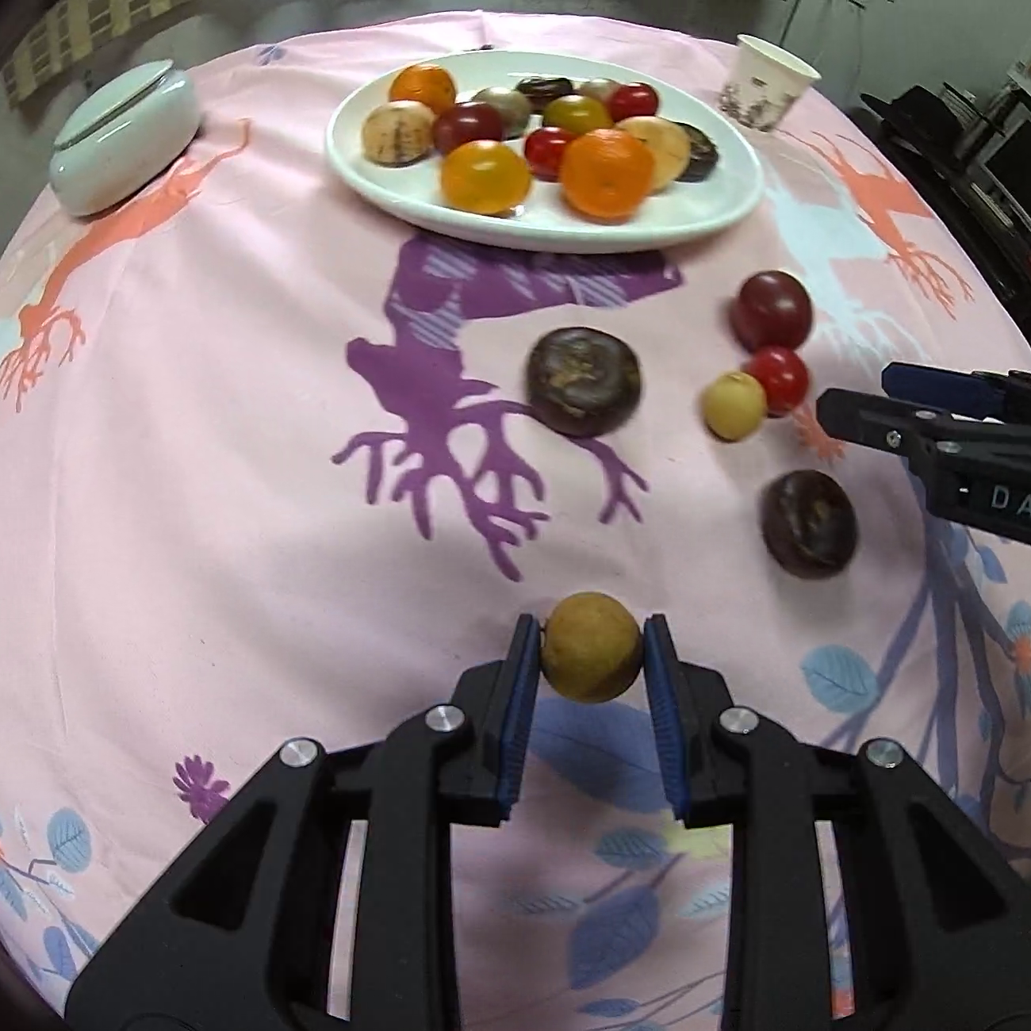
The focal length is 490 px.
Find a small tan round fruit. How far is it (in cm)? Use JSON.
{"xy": [591, 649], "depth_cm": 11.2}
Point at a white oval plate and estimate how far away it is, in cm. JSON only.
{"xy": [684, 212], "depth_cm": 23.5}
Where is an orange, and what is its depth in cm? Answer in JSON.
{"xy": [609, 170], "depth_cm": 18.6}
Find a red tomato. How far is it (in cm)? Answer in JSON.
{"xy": [780, 370], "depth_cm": 18.9}
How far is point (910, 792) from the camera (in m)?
0.051
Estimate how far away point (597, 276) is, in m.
0.207
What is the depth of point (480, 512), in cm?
16.3
